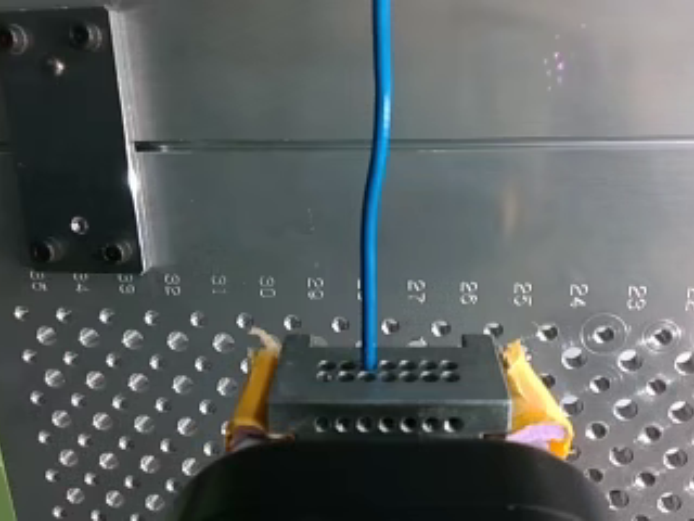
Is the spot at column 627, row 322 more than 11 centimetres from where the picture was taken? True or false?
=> True.
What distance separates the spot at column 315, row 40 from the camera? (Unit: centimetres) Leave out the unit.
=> 23.2
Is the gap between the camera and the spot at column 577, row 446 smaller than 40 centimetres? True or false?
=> True.
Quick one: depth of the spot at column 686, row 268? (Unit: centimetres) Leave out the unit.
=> 22.7
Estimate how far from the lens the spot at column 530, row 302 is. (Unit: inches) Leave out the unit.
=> 9.5
